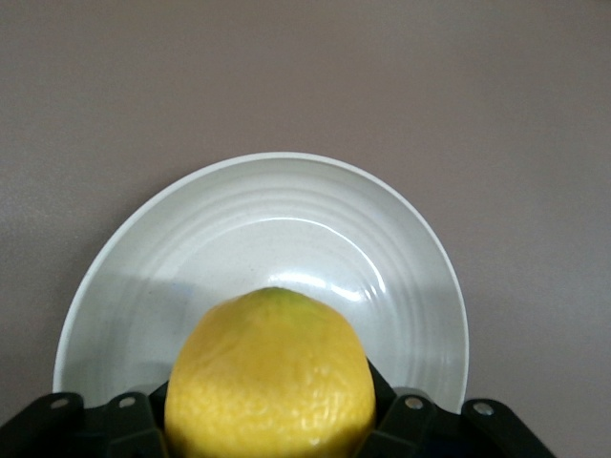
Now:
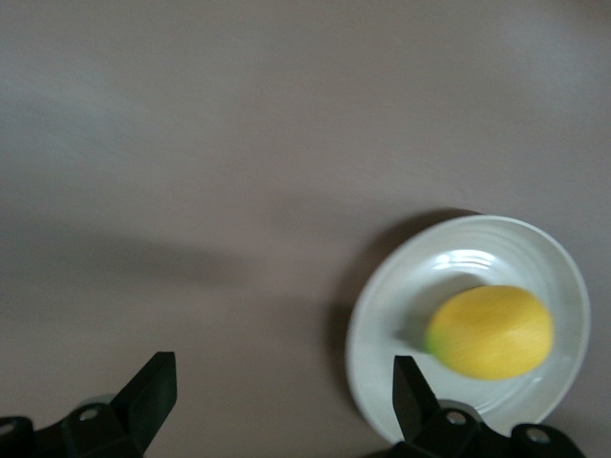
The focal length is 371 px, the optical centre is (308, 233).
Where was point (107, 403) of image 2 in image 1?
on the gripper
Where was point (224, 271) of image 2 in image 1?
out of view
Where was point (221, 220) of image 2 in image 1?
out of view
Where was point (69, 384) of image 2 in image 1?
out of view
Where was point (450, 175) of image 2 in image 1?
[235, 111]
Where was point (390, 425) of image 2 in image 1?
out of view
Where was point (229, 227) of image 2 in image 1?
out of view
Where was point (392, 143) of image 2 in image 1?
[134, 62]
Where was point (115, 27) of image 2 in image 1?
out of view
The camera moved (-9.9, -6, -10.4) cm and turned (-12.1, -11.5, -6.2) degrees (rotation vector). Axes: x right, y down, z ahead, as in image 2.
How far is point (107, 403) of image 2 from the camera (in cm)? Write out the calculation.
In image 1: it moves with the camera, so can't triangulate
Estimated depth: about 11.6 cm
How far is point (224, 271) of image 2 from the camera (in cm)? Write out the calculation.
In image 1: out of view, so can't triangulate
Estimated depth: about 26.8 cm
